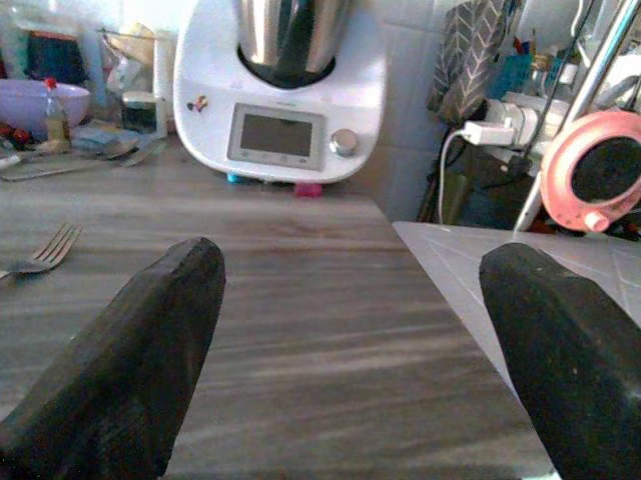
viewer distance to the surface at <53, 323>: 24.1 cm
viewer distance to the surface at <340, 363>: 24.9 cm
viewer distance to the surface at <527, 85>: 68.4 cm
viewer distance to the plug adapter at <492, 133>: 58.2 cm
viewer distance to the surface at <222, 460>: 18.1 cm
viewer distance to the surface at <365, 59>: 58.8 cm
